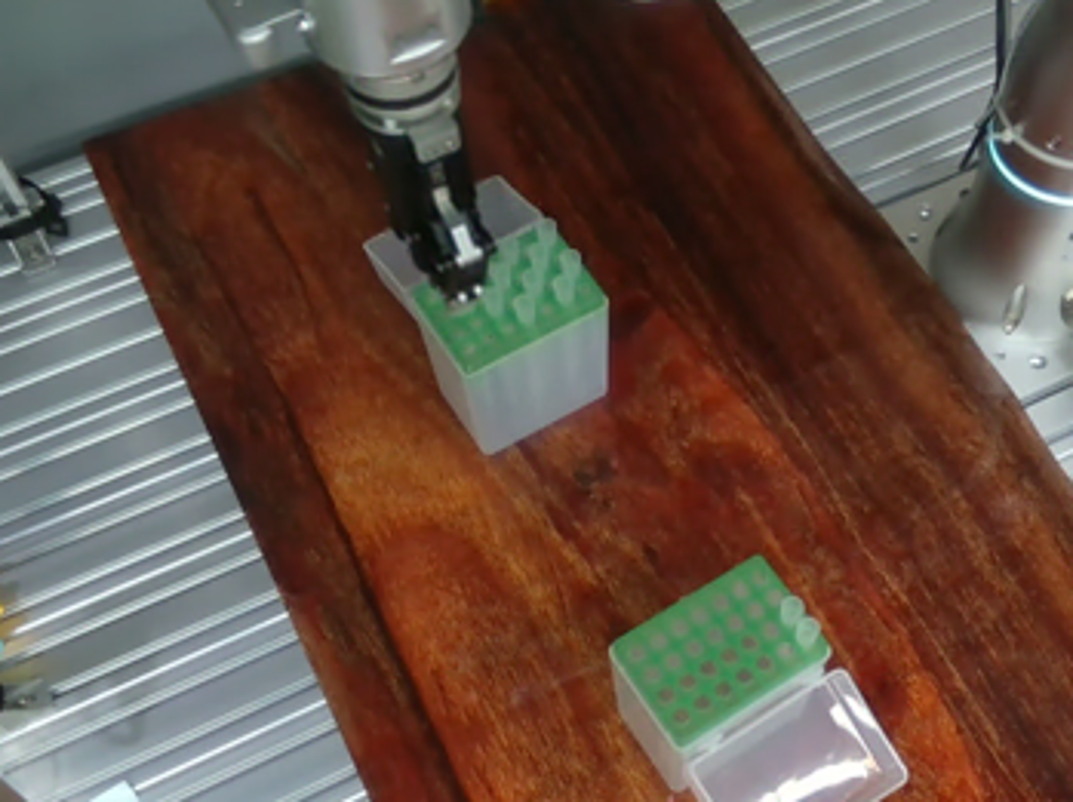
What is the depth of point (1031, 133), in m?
1.041
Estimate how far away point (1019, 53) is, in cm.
102.3
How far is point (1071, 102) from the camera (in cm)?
99.7
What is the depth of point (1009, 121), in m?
1.057
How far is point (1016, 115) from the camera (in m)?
1.046
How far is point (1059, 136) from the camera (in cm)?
102.6
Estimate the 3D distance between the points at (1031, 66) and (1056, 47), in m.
0.033
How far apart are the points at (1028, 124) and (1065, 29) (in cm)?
9.0
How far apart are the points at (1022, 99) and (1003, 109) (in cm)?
3.2
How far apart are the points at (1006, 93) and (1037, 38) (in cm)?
6.4
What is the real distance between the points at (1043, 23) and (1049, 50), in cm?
2.0
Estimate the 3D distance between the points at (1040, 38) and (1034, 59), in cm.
1.7
